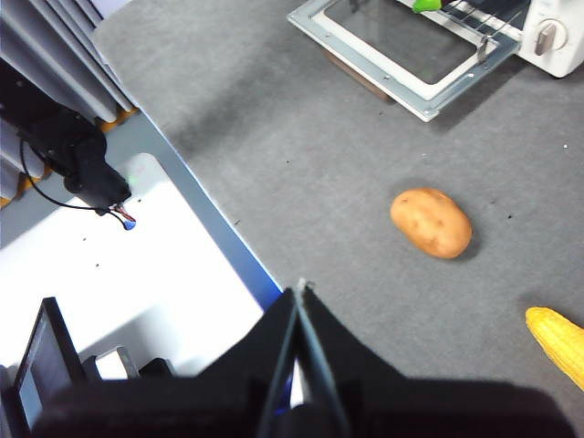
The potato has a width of 0.06 metres.
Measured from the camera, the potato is 0.43 metres away.
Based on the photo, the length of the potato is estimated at 0.09 metres.
